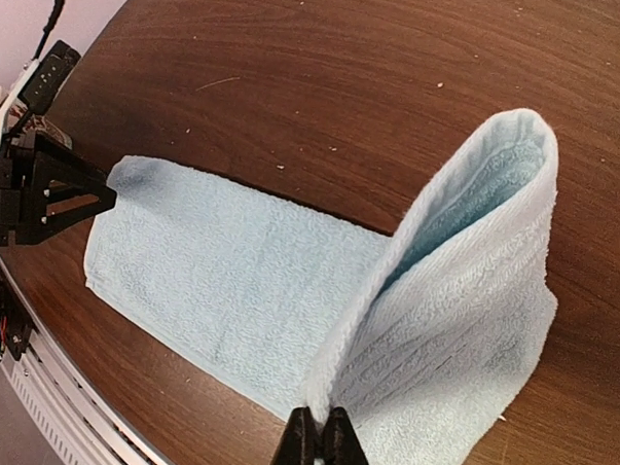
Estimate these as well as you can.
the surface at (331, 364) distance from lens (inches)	3.4
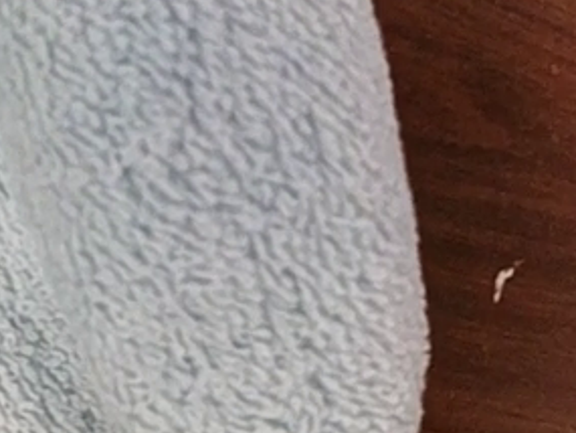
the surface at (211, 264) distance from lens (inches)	2.5
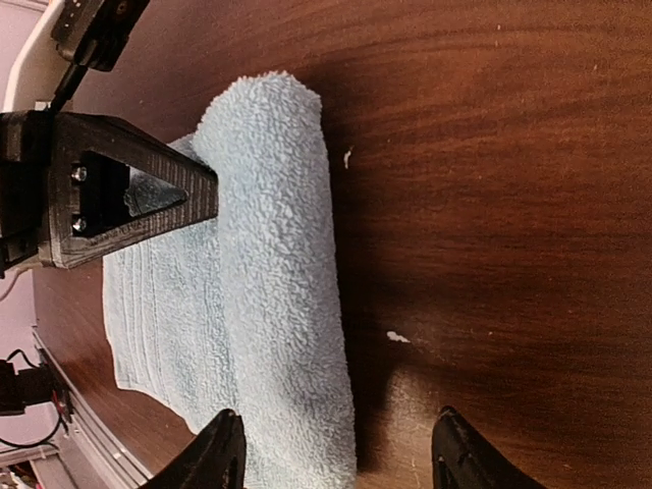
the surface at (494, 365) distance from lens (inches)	3.9
